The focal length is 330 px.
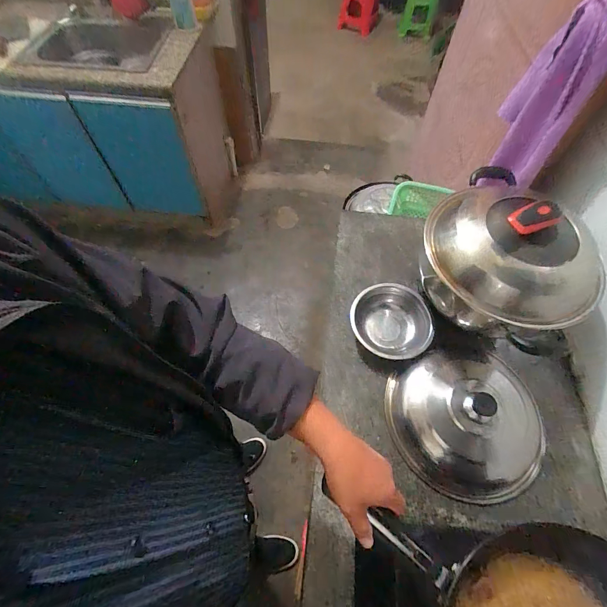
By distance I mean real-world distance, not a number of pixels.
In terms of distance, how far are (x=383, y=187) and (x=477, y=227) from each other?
2.504 feet

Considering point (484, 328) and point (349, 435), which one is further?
point (484, 328)

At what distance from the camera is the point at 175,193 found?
1630 millimetres

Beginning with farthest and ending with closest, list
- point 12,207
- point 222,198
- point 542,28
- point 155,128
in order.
point 222,198 → point 155,128 → point 542,28 → point 12,207

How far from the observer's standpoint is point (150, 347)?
0.304 metres

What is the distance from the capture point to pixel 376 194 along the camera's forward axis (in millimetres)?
1387

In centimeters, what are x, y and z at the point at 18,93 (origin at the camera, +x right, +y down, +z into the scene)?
(-107.4, -79.1, 124.8)

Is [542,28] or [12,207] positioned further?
[542,28]

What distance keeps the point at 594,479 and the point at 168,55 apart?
172.9 cm

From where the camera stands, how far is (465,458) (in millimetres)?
620

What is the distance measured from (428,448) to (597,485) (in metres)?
0.333

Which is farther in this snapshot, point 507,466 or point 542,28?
point 542,28

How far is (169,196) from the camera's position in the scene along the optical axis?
1.634 meters

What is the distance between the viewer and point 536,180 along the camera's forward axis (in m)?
0.789

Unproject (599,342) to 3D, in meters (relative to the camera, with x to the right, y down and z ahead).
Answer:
(0.606, 0.079, 0.679)

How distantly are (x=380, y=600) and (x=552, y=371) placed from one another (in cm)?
56.4

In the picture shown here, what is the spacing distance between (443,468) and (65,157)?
1.841 meters

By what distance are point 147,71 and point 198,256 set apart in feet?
2.664

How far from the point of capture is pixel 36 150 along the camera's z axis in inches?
56.41

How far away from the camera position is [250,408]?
1.176ft

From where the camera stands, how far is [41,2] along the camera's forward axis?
1144mm

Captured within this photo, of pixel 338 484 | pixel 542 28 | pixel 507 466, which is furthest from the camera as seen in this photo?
pixel 542 28

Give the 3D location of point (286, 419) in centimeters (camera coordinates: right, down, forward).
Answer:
(-1.8, 12.6, 36.1)
